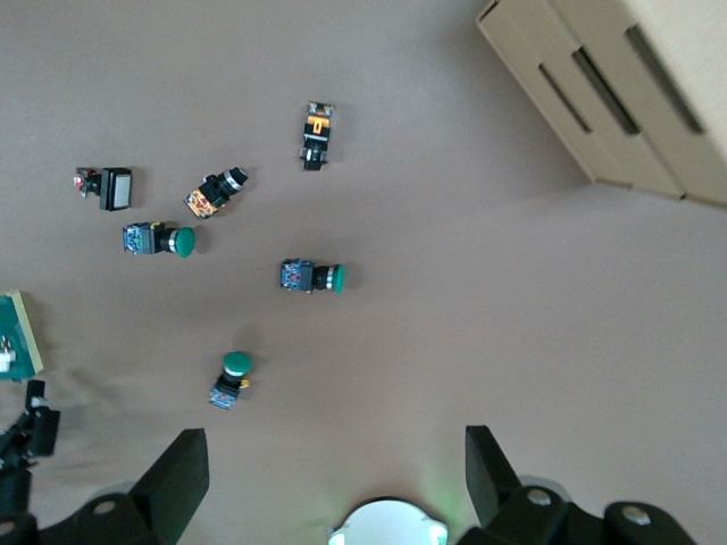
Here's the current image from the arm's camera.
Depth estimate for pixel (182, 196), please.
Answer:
0.551 meters
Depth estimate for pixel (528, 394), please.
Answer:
0.636 meters
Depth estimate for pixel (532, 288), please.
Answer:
0.586 meters
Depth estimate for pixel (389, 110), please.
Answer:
0.517 meters
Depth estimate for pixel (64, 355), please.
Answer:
0.624 meters
